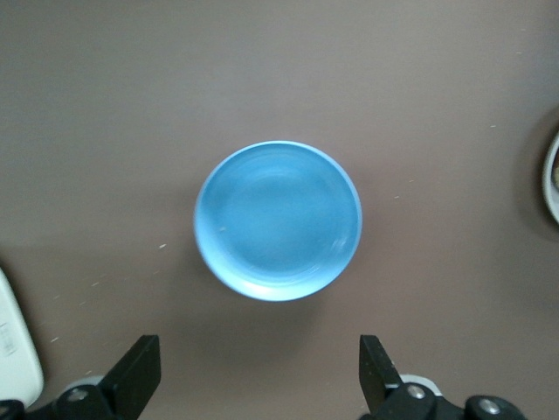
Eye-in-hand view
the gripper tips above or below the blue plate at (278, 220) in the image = below
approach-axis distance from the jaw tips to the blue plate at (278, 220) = 26.5 cm
